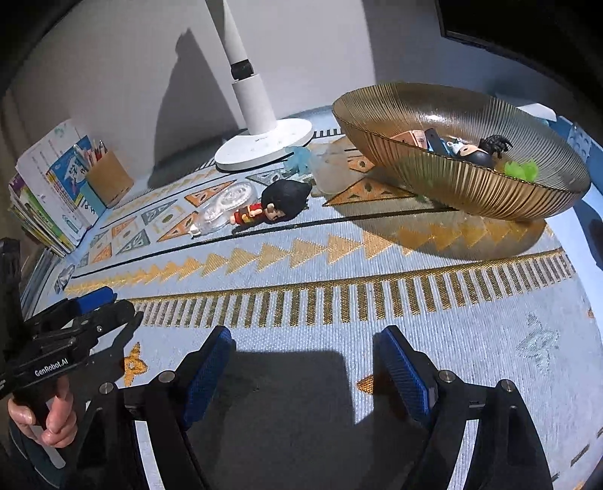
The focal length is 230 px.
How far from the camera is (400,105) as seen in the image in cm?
23.5

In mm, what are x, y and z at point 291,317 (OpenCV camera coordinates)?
(-8, 32, 141)

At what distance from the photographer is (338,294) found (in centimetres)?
14.4

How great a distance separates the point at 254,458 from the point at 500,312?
16.8 cm

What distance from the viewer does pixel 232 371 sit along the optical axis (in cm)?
12.7

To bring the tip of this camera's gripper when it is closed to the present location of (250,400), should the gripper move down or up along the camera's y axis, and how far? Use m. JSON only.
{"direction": "down", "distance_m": 0.040}

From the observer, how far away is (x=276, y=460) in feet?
0.29

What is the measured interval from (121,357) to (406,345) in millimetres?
222

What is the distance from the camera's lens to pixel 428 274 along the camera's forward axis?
135mm

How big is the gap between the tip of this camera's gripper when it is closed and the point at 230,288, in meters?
0.07

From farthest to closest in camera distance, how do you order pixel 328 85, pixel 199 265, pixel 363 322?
pixel 328 85 > pixel 199 265 > pixel 363 322

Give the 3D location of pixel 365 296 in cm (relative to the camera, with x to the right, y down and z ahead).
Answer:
(3.7, 1.8, 13.8)

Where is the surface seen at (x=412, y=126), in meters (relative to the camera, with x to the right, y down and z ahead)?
(0.142, -0.185, 0.240)

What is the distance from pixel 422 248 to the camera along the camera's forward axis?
0.15m

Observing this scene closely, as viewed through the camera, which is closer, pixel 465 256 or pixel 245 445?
pixel 245 445

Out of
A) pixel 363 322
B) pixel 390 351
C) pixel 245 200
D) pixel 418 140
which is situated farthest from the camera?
pixel 245 200

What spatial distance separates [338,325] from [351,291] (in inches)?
0.93

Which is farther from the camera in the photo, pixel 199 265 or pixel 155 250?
pixel 155 250

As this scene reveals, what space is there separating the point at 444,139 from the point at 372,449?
33.3 cm

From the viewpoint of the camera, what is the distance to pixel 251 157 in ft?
0.88

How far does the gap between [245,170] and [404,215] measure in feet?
0.70

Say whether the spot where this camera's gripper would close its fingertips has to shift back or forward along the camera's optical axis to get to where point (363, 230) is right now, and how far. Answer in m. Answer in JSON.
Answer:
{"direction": "forward", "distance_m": 0.043}

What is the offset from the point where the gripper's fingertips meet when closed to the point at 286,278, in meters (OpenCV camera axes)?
(-0.013, -0.029, 0.032)

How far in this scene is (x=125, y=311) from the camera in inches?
5.73

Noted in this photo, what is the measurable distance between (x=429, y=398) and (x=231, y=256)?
17.2 cm

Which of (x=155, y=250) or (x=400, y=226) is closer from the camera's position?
(x=400, y=226)

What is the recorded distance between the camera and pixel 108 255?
264 mm
